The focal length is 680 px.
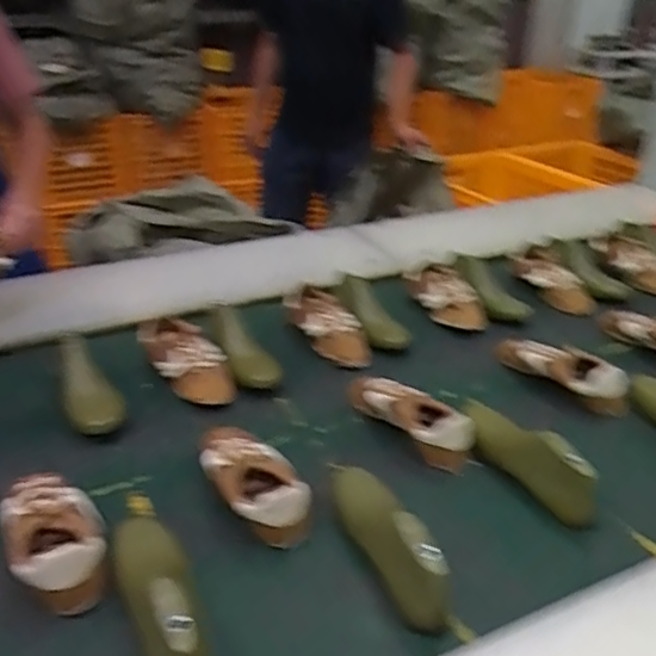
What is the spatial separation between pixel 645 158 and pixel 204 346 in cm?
152.4

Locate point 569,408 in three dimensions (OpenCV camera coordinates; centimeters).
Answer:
(38.8, 12.9, 109.5)

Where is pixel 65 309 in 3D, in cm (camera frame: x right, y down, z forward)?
(-48.0, -3.4, 124.6)

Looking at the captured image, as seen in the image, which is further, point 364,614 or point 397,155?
point 397,155

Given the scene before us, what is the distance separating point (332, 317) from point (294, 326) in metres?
0.074

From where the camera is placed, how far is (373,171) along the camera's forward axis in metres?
2.167

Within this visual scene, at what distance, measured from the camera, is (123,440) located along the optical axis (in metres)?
0.982

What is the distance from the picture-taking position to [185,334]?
3.665ft

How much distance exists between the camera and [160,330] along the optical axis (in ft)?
3.699

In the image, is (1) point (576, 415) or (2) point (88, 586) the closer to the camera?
(2) point (88, 586)

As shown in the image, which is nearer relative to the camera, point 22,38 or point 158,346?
point 158,346

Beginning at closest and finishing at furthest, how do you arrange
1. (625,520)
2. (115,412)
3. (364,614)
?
(364,614), (625,520), (115,412)

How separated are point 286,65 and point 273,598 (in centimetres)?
207.9

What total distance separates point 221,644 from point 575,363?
0.699 m

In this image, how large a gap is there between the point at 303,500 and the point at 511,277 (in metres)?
0.823

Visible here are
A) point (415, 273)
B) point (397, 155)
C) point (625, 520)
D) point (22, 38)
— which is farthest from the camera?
point (22, 38)

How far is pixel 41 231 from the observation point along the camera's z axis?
1.142 m

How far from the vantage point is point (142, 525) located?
2.538 ft

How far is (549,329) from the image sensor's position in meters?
1.378

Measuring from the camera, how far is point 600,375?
1.044 metres

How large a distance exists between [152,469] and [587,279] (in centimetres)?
106.8

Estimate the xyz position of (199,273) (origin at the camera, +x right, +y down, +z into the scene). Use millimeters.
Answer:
(-263, -111, 1399)

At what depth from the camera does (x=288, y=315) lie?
127.4 centimetres
